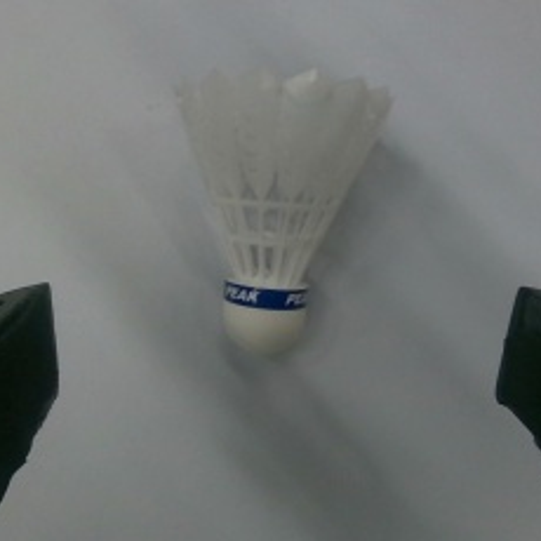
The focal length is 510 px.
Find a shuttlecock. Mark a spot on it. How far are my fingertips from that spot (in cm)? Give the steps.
Where the fingertips would meet: at (265, 311), depth ≈ 11.2 cm
Shuttlecock: at (274, 252), depth ≈ 14.4 cm
Ahead = object depth − fingertip depth = 14.4 − 11.2 = 3.2 cm
Right of the fingertips ≈ 0.5 cm
Down from the fingertips ≈ -1.5 cm
Total distance = √(ahead² + right² + down²) = √(3.2² + 0.5² + (-1.5)²) = 3.6 cm
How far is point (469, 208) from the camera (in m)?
0.179
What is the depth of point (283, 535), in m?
0.167
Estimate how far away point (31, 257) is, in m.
0.175
